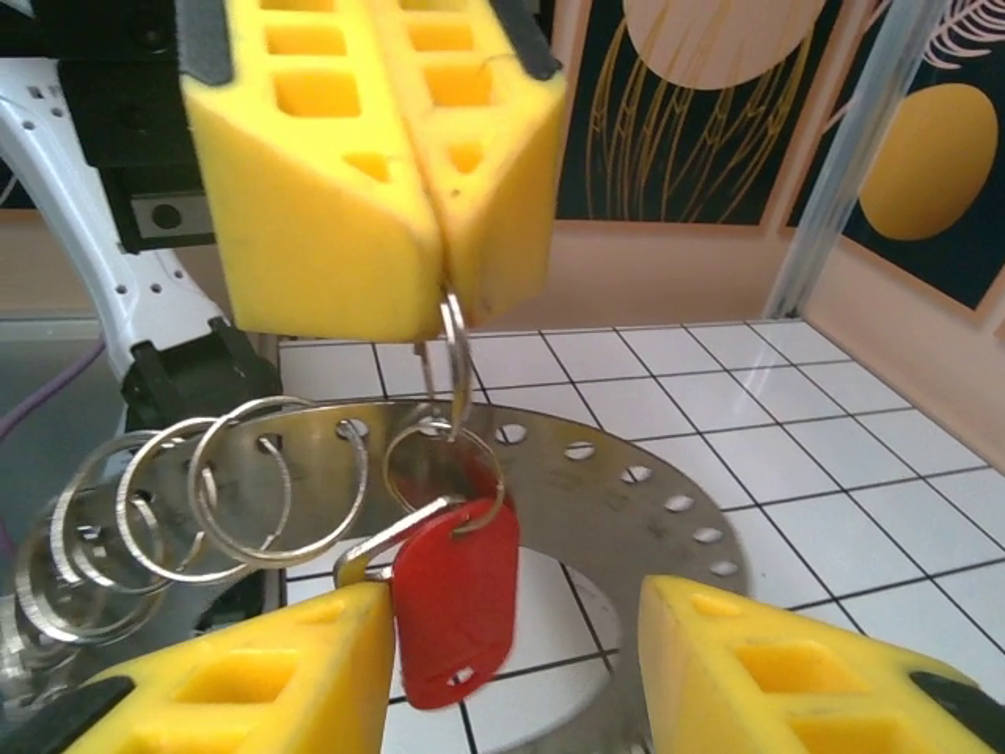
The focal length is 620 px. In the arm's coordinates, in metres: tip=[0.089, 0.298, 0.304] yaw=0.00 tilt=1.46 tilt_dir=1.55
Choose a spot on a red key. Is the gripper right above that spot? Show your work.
Red key: at (456, 605)
Going straight down, the gripper lands at: (499, 685)
Gap right in the picture ≈ -0.009 m
Gap up in the picture ≈ 0.004 m
Picture right, in the arm's axes = (cos(yaw), sin(yaw)) = (cos(0.00), sin(0.00)) = (1.000, 0.000)
Picture up, in the arm's axes = (-sin(yaw), cos(yaw)) = (0.000, 1.000)
Move = gap right × picture right + gap up × picture up = -0.009 × (1.000, 0.000) + 0.004 × (0.000, 1.000) = (-0.009, 0.004) m
New position = tip + move = (0.089, 0.298) + (-0.009, 0.004) = (0.080, 0.302) m
Length of the move = √((-0.009)² + 0.004²) = 0.010 m
Lined up (within 0.02 m)? 0.010 < 0.02, so yes
